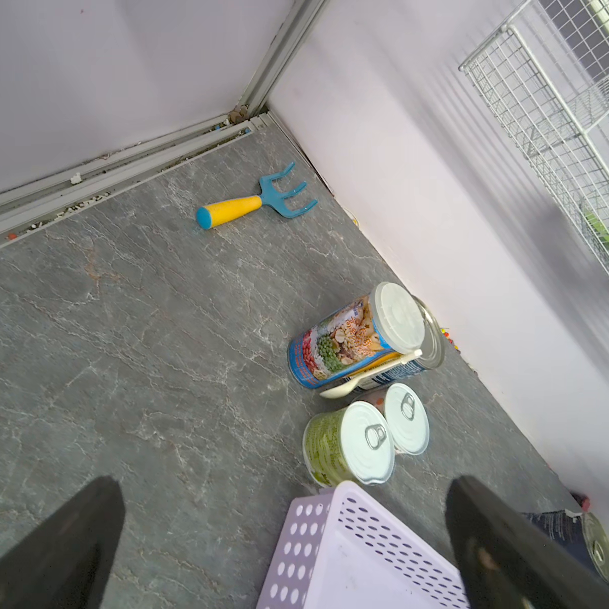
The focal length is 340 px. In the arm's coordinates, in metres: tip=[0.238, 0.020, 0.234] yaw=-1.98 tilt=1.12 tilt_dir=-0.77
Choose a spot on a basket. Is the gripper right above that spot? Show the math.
Basket: at (357, 554)
Where the gripper would land: (100, 508)
Error right in the image ~ 0.255 m
Error up in the image ~ -0.038 m
Image right, in the arm's axes = (cos(yaw), sin(yaw)) = (cos(-1.98), sin(-1.98)) = (-0.398, -0.917)
Image up, in the arm's axes = (-sin(yaw), cos(yaw)) = (0.917, -0.398)
Move = error right * image right + error up * image up = 0.255 * (-0.398, -0.917) + (-0.038) * (0.917, -0.398) = (-0.136, -0.219) m
Target = tip + move = (0.238, 0.020) + (-0.136, -0.219) = (0.102, -0.199) m
Distance to move = sqrt((-0.136)**2 + (-0.219)**2) = 0.258 m
Lined up (within 0.02 m)? 0.258 >= 0.02, so no
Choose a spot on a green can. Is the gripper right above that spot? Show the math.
Green can: at (346, 442)
Where the gripper would land: (100, 508)
Error right in the image ~ 0.199 m
Error up in the image ~ 0.053 m
Image right, in the arm's axes = (cos(yaw), sin(yaw)) = (cos(-1.98), sin(-1.98)) = (-0.398, -0.917)
Image up, in the arm's axes = (-sin(yaw), cos(yaw)) = (0.917, -0.398)
Move = error right * image right + error up * image up = 0.199 * (-0.398, -0.917) + 0.053 * (0.917, -0.398) = (-0.031, -0.204) m
Target = tip + move = (0.238, 0.020) + (-0.031, -0.204) = (0.207, -0.184) m
Distance to move = sqrt((-0.031)**2 + (-0.204)**2) = 0.206 m
Lined up (within 0.02 m)? 0.206 >= 0.02, so no
